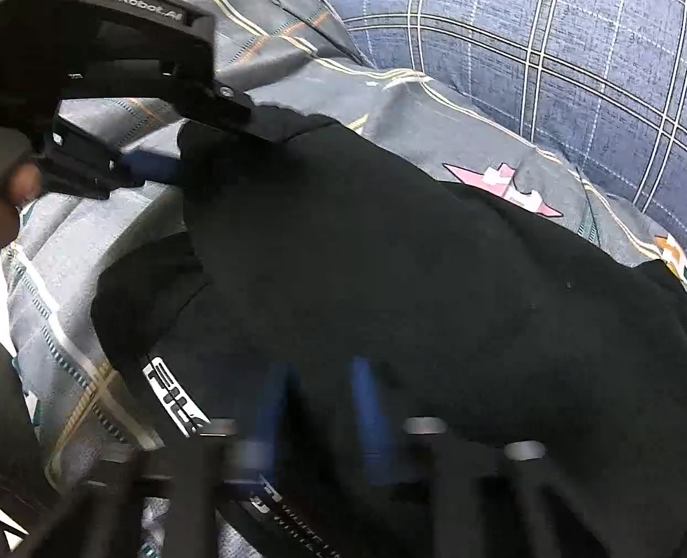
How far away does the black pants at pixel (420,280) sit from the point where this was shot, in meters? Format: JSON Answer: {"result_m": 0.134}
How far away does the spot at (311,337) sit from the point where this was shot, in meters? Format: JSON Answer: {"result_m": 0.126}
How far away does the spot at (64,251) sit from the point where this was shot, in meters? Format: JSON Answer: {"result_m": 0.194}
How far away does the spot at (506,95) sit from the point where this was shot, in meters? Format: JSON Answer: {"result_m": 0.304}
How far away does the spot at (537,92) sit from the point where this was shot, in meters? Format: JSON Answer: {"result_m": 0.275}
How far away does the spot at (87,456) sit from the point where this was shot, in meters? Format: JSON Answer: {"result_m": 0.119}
